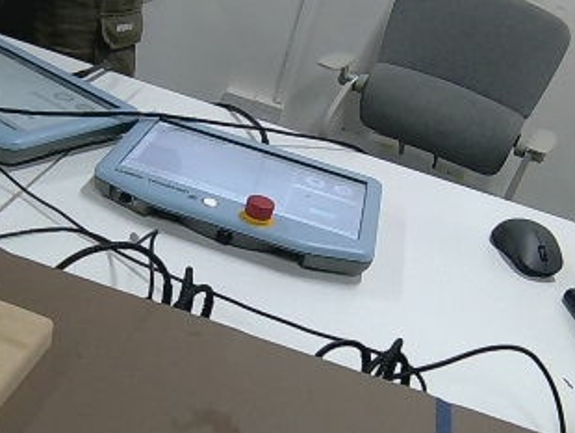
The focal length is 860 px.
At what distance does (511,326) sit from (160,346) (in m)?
0.482

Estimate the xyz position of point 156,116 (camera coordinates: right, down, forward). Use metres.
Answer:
(-0.155, -0.118, 1.016)

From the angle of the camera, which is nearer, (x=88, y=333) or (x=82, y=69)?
(x=88, y=333)

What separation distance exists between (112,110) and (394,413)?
1.979ft

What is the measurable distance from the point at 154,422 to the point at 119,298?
0.369 feet

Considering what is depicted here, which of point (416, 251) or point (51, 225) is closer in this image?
point (51, 225)

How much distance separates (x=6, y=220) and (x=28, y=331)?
35.2 cm

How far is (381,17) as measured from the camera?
2.347 metres

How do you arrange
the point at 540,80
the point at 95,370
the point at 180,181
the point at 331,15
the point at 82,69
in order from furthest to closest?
the point at 331,15 → the point at 540,80 → the point at 82,69 → the point at 180,181 → the point at 95,370

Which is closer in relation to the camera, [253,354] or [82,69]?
[253,354]

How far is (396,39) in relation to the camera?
222.5 cm

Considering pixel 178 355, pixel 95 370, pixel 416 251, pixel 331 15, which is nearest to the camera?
pixel 95 370

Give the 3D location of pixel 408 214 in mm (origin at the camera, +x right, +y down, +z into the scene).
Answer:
(149, -2, 1059)

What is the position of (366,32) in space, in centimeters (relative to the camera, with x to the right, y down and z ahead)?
(21.4, -50.0, 236.9)

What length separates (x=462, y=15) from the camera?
84.53 inches

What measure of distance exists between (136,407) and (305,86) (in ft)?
6.755

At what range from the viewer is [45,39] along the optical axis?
1.532 meters

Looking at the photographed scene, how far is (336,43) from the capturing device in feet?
7.846

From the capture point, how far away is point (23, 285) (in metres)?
0.514

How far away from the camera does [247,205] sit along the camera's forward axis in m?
0.849

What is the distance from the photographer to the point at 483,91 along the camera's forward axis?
2178mm

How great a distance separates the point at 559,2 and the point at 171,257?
69.75 inches

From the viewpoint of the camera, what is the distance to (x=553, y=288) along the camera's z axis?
3.236ft
